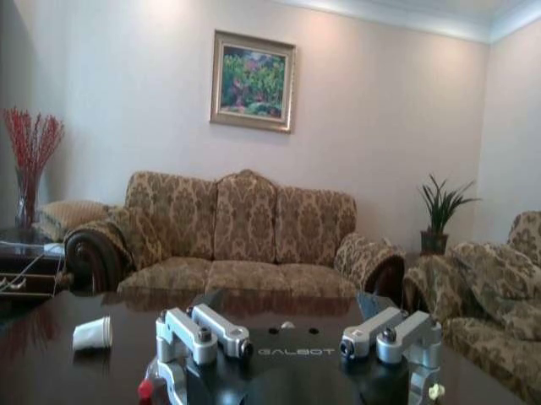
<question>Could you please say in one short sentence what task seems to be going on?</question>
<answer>A robot with its grippers over a dark table seems to be getting ready to handle small items such as the white cup, though no grasp is under way.</answer>
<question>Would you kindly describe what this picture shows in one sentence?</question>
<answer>The picture shows a living room with patterned sofas, a framed painting, plants in vases or pots, and a dark glossy table with a white cup lying on it, with metallic robot parts marked GALBOT in the foreground.</answer>
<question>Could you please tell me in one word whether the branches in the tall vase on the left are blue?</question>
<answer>Red</answer>
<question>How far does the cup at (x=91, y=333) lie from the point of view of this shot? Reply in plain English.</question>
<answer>About 0.89 m.</answer>
